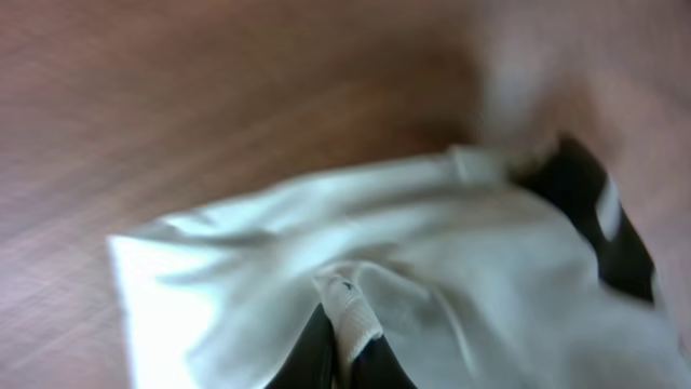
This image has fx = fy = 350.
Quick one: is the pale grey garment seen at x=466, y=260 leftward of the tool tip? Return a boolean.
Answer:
false
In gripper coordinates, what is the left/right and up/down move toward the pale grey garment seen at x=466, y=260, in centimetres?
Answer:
5.9cm right, 3.0cm down.
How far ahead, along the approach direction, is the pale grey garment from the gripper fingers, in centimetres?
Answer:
About 6.7cm.
